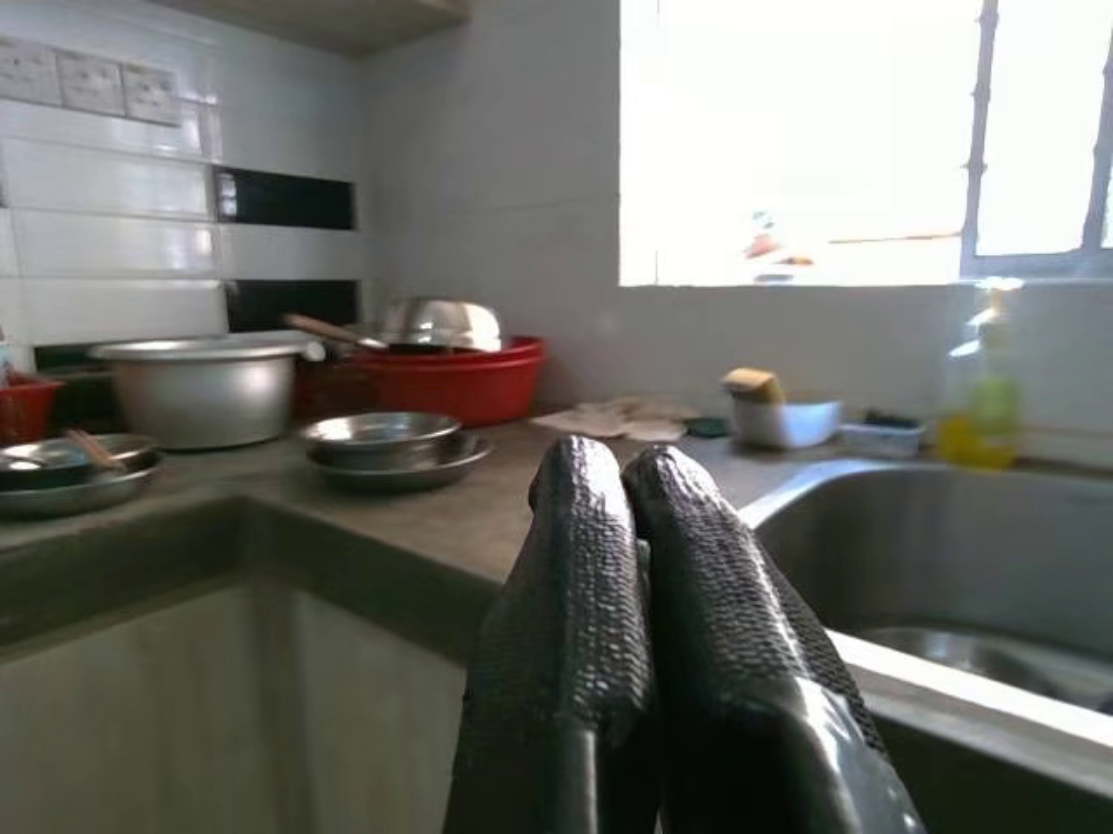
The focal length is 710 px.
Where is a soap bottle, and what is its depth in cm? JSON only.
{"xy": [979, 424], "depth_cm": 71.7}
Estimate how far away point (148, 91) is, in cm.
109.1
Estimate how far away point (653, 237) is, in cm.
109.4
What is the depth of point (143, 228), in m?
1.103
